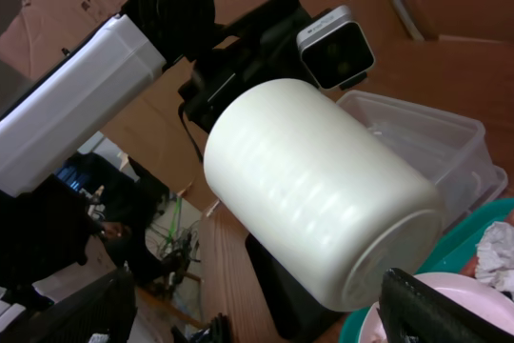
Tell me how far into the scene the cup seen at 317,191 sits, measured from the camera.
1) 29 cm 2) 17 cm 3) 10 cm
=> 3
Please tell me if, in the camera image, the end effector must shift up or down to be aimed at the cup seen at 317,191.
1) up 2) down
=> 1
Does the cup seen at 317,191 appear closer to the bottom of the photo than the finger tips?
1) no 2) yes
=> 1
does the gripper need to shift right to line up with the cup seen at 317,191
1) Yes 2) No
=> 1
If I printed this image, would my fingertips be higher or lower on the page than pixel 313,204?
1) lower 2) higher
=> 1
